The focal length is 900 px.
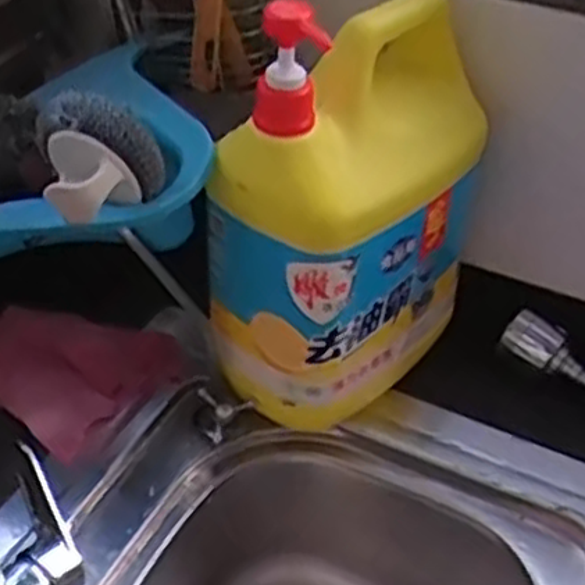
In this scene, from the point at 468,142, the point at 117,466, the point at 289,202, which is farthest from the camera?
the point at 117,466

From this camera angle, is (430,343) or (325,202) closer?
(325,202)

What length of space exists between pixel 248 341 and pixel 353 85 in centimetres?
19.8

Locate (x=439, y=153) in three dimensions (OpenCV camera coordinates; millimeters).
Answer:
(98, -93, 602)

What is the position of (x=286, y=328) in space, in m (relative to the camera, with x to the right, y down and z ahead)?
(-0.004, 0.025, 0.622)

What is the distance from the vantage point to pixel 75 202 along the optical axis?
1.807ft

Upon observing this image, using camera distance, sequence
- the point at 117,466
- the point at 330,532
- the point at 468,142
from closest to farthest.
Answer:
the point at 468,142 < the point at 117,466 < the point at 330,532

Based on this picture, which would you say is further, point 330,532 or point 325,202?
point 330,532

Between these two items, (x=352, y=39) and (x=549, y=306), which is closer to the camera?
(x=352, y=39)

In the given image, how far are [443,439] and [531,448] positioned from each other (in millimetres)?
69

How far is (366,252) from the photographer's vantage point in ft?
1.94

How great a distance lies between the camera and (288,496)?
0.76 m

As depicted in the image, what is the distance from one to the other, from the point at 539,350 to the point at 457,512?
0.511ft

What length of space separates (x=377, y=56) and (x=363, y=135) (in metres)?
0.05

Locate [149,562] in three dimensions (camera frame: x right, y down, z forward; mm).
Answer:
(-106, 199, 658)

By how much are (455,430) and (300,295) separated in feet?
0.68

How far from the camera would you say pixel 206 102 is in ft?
2.31

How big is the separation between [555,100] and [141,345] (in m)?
0.39

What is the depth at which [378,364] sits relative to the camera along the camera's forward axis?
0.69m

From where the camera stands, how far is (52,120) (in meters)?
0.55

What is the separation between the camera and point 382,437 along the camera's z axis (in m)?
0.72

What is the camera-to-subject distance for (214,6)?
65.5 centimetres

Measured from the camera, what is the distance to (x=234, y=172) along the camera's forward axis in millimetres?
571
